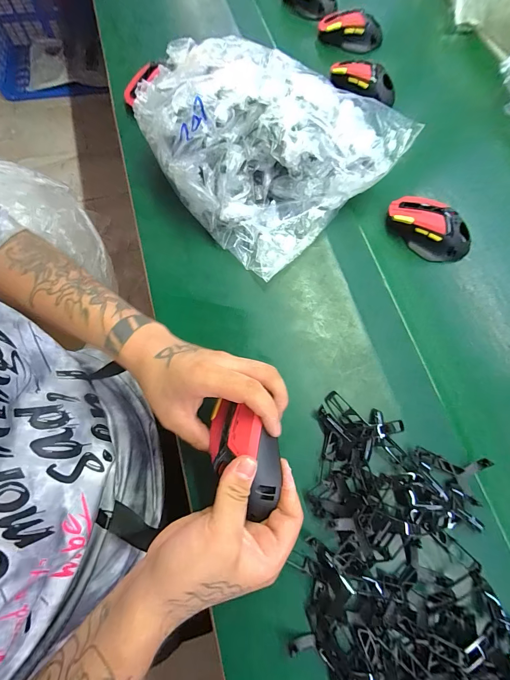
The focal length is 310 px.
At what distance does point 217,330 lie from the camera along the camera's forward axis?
15.19 inches

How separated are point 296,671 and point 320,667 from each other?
2.3 cm

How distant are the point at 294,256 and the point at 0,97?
188.4 centimetres

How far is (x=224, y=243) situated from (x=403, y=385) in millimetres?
287

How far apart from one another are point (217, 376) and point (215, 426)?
66mm

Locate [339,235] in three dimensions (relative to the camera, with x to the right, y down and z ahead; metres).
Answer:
(0.117, -0.146, 0.438)

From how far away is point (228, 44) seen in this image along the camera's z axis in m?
0.398

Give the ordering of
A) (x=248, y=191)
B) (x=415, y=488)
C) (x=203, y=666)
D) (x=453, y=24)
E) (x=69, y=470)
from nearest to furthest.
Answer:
(x=69, y=470) < (x=415, y=488) < (x=248, y=191) < (x=453, y=24) < (x=203, y=666)

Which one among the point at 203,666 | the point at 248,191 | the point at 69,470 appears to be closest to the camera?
the point at 69,470

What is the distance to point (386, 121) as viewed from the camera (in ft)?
1.301

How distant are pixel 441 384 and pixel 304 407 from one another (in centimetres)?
16.4

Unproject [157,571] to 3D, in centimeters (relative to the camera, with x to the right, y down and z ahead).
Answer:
(-6.6, 15.7, 21.3)

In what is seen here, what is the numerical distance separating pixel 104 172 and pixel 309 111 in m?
1.279

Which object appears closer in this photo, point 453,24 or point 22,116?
point 453,24

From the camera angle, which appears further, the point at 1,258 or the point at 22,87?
the point at 22,87

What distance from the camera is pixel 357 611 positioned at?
0.290m

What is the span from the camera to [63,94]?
4.820 feet

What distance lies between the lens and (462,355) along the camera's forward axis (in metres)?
0.382

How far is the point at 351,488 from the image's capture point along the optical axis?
327mm

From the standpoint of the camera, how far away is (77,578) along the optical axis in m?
0.285

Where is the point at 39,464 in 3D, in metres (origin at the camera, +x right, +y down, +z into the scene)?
(-0.181, 0.105, 0.264)

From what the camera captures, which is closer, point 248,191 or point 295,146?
point 295,146

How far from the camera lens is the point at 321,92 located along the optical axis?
38.6cm
